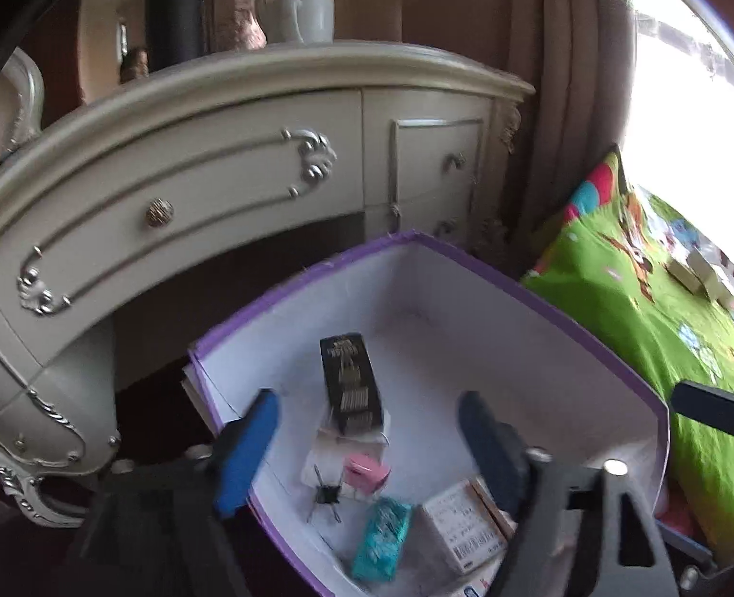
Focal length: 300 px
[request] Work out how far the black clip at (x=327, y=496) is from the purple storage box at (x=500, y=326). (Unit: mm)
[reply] The Euclidean distance from the black clip at (x=327, y=496) to the purple storage box at (x=500, y=326) measures 219mm.
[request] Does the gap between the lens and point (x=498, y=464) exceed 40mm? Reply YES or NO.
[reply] YES.
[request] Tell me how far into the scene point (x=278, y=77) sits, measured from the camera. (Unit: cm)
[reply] From the lens, point (x=278, y=77) is about 19.7cm away.
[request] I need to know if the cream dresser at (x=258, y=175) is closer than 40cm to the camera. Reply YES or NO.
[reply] YES.
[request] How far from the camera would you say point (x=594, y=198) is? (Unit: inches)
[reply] Point (x=594, y=198) lies at roughly 10.9in from the camera.
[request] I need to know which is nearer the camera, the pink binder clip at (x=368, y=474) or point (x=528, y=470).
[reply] Out of the pink binder clip at (x=368, y=474) and point (x=528, y=470), closest to the camera is point (x=528, y=470).
